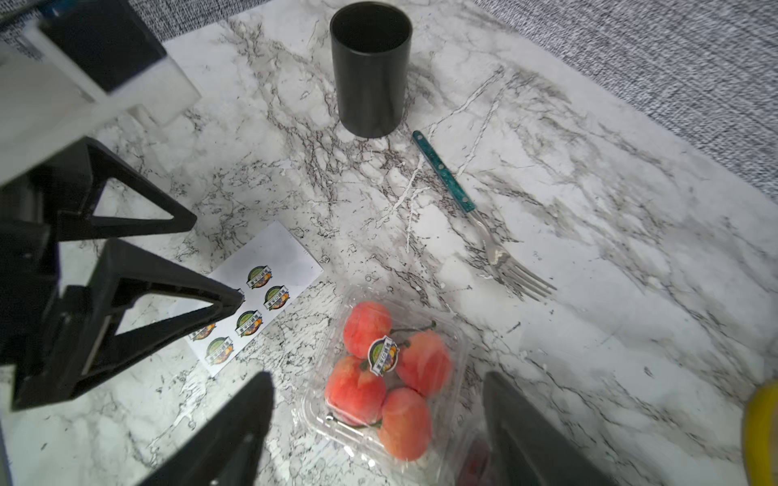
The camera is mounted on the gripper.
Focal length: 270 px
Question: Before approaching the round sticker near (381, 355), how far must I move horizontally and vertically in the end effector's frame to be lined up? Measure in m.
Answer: 0.001 m to the right, 0.071 m down

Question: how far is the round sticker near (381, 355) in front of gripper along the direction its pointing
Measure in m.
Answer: 0.077 m

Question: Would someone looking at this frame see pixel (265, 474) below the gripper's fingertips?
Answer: yes

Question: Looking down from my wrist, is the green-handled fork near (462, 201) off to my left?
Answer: no

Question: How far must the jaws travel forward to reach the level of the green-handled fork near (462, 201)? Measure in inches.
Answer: 8.5 in

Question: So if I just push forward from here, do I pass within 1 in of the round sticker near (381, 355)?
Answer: no

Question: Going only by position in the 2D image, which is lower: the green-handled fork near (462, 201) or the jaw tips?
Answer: the jaw tips

